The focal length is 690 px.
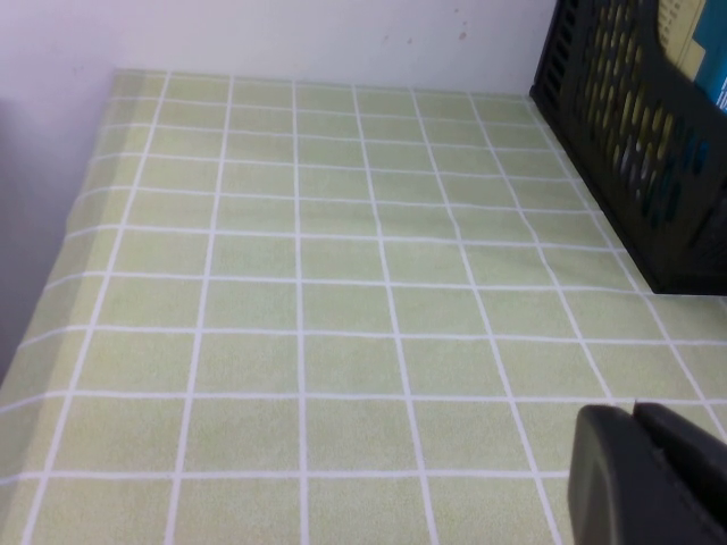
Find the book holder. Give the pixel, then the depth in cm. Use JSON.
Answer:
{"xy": [636, 149], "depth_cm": 43.9}

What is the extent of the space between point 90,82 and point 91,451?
394mm

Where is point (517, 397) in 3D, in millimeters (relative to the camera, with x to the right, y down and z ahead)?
(72, 56, 330)

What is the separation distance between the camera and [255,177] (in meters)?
0.458

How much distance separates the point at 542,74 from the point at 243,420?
1.397 feet

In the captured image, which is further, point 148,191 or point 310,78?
point 310,78

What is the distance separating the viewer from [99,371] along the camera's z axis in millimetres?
315

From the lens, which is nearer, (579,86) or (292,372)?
(292,372)

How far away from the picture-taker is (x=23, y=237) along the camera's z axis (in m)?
0.671

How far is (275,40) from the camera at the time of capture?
56.8 cm

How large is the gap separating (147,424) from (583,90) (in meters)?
0.393

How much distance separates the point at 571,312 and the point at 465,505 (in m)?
0.145

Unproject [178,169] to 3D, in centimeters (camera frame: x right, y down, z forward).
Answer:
(-12.3, -7.3, 45.6)

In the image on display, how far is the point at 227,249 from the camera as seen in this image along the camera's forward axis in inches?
15.54

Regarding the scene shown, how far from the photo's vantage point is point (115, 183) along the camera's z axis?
437 mm

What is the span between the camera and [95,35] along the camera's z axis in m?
0.554

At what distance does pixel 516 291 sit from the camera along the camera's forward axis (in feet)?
1.288

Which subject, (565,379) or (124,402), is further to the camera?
(565,379)
